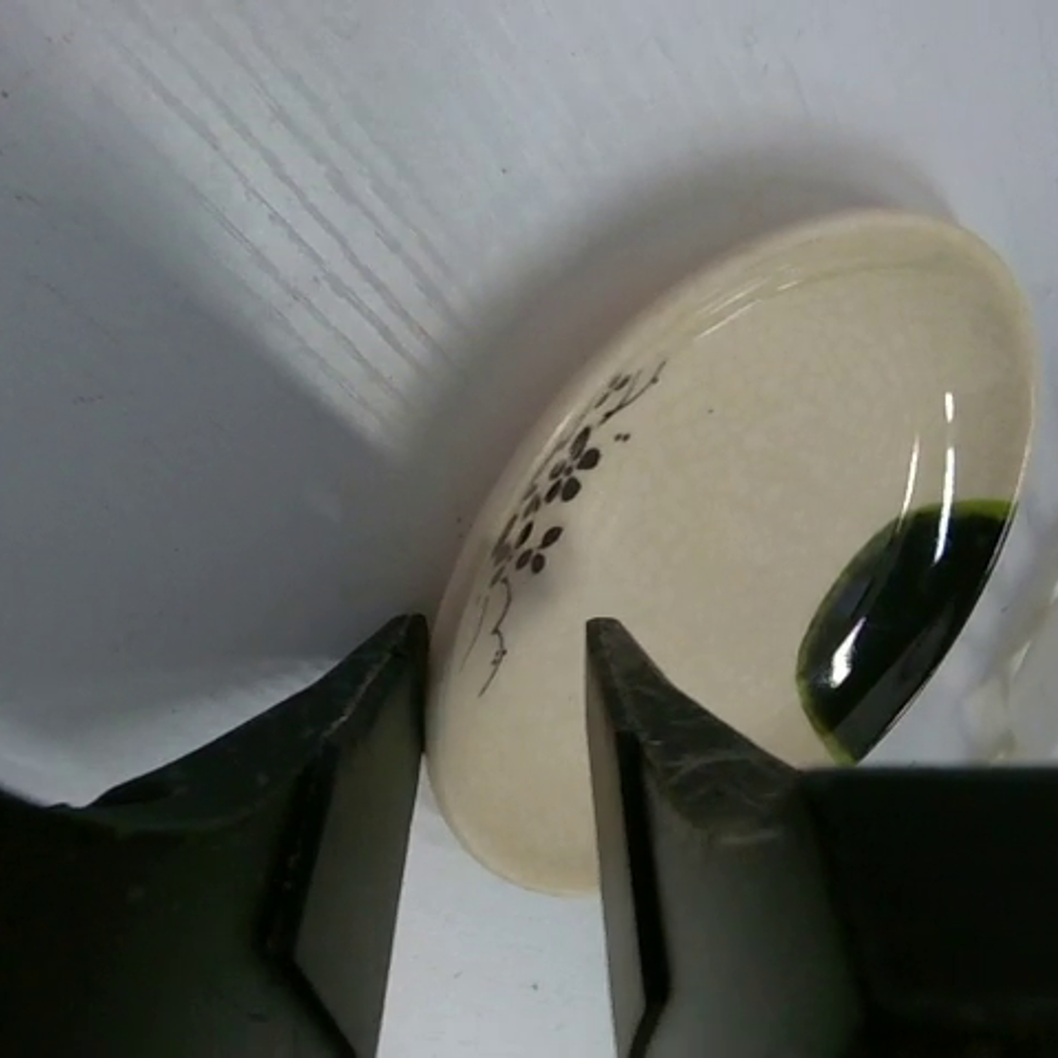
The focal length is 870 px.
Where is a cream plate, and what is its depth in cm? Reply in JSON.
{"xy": [779, 472], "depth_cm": 17.6}
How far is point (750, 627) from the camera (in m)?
0.20
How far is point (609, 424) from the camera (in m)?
0.15
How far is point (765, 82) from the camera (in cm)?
13.4
